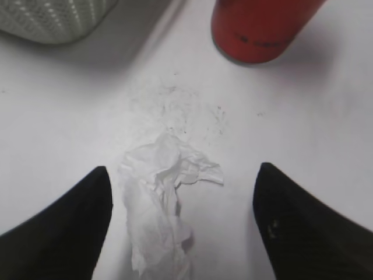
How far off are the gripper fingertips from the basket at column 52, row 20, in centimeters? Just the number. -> 10.2
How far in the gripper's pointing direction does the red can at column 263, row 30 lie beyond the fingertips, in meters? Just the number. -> 0.053
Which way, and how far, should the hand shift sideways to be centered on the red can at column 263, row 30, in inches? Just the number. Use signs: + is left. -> -1.6
